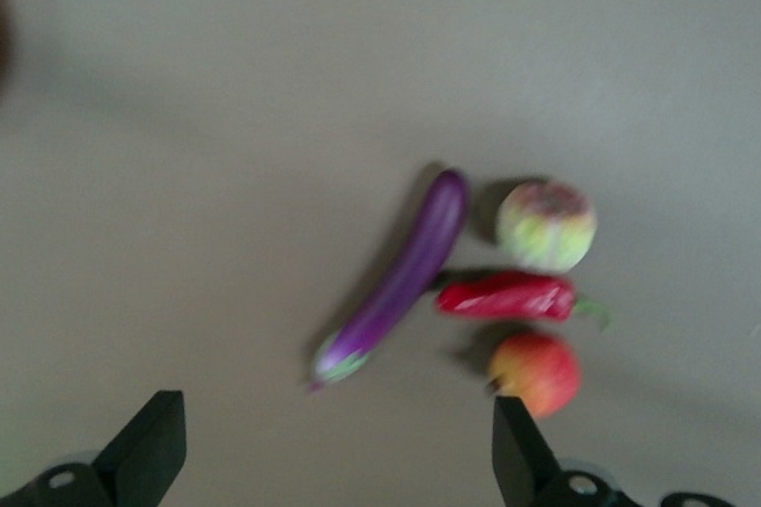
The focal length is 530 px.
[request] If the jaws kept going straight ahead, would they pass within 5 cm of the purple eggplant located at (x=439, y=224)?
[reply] no
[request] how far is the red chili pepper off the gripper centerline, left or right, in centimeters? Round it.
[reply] right: 12
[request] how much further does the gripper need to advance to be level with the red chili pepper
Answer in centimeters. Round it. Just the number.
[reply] 29
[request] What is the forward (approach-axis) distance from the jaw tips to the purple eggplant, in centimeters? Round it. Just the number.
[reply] 26
